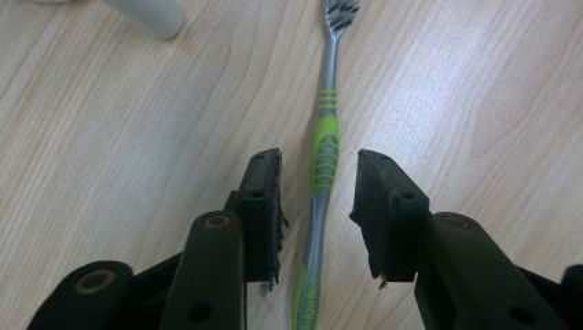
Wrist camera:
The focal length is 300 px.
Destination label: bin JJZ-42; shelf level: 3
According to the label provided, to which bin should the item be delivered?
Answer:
Bin JJZ-42
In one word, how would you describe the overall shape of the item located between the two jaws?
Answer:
Elongated
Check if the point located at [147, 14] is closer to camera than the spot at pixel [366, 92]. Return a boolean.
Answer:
True
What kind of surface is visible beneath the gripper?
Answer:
A light wood-grain surface
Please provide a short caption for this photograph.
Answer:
A green and grey toothbrush lies between the open jaws of a black gripper.
